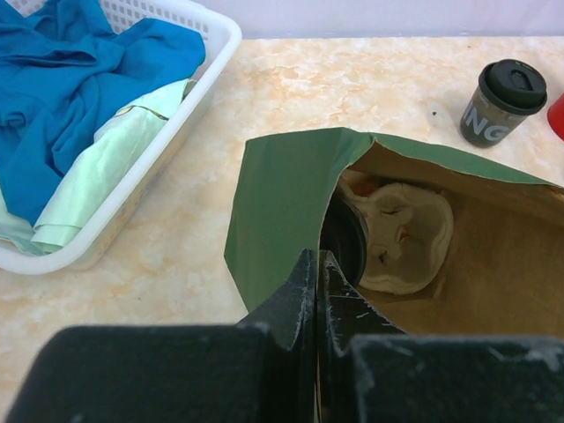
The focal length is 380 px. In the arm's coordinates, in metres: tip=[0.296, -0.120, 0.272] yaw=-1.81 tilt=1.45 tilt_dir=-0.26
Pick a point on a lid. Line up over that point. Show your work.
Lid: at (512, 83)
Spot straight below the gripper: (276, 378)
Gap right in the image ≈ 0.267 m
Gap up in the image ≈ 0.327 m
Image right, in the arm's axes = (cos(yaw), sin(yaw)) = (cos(-1.81), sin(-1.81)) = (-0.237, -0.972)
Image up, in the arm's axes = (-sin(yaw), cos(yaw)) = (0.972, -0.237)
Move = gap right · image right + gap up · image up = 0.267 · (-0.237, -0.972) + 0.327 · (0.972, -0.237) = (0.255, -0.337) m
New position = tip + move = (0.296, -0.120) + (0.255, -0.337) = (0.551, -0.457) m
Length of the move = √(0.255² + (-0.337)²) = 0.423 m
Lined up before the move (within 0.02 m)? 0.423 ≥ 0.02, so no
